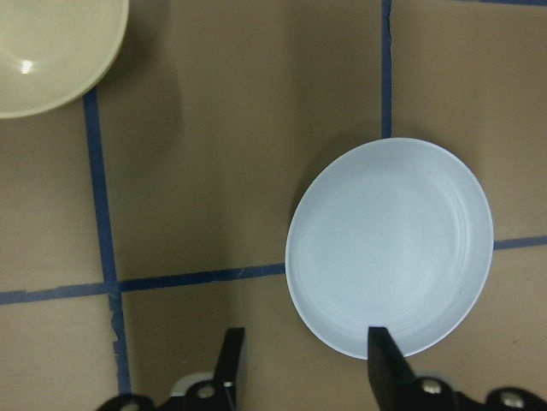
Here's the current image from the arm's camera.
### In the wrist view, how should the gripper be shifted to sit in line with the plate located at 390,241 (mm)? Use a full sentence.
Aligning the claw with the plate located at 390,241 in the end effector's frame takes 92 millimeters to the right and 1 millimeter up.

### how far forward along the gripper's axis is the plate located at 390,241 relative to the finger tips
Measure in mm. Use a full sentence.
The forward offset of the plate located at 390,241 from the gripper's fingertips along the approach axis is 211 millimeters.

